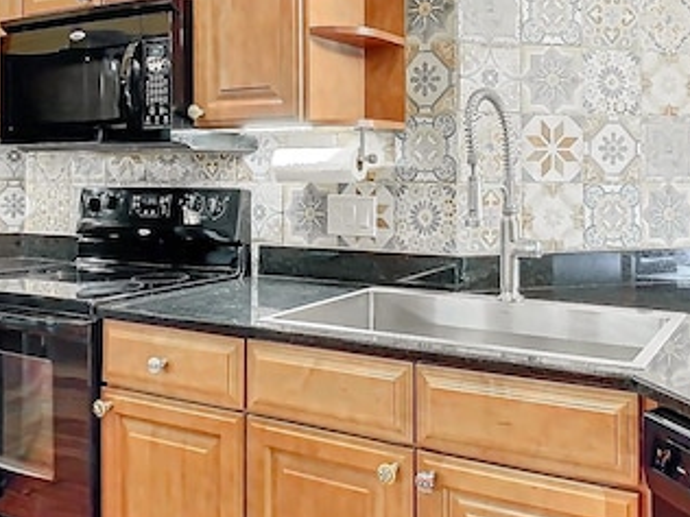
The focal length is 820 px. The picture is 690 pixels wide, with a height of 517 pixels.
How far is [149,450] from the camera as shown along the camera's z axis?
197cm

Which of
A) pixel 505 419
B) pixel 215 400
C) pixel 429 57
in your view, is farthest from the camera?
pixel 429 57

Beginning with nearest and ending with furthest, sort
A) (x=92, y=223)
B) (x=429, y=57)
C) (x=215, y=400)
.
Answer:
(x=215, y=400) → (x=429, y=57) → (x=92, y=223)

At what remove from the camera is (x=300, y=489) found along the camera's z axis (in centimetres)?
176

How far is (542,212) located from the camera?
228 cm

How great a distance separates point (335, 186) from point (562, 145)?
2.16ft

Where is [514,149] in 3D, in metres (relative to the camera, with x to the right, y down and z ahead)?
(0.47, -0.30, 2.24)

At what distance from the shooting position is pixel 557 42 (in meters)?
2.25

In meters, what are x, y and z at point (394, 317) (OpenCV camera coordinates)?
(0.13, 0.16, 2.24)

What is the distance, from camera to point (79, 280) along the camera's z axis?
7.89ft

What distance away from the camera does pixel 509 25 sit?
7.25ft

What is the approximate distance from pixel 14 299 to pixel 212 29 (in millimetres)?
874

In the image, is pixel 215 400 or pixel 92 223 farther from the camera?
pixel 92 223

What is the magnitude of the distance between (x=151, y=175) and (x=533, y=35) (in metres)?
1.32

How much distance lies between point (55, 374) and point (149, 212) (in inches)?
29.4

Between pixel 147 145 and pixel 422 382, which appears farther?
pixel 147 145

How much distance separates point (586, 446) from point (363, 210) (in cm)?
107

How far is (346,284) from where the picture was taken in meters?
2.36

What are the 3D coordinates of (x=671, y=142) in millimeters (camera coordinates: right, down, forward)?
(959, -341, 2368)

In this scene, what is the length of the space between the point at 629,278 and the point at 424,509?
107 cm

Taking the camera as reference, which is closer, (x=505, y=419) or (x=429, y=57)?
(x=505, y=419)

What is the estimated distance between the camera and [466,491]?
5.15 feet

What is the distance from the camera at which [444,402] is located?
5.16 feet
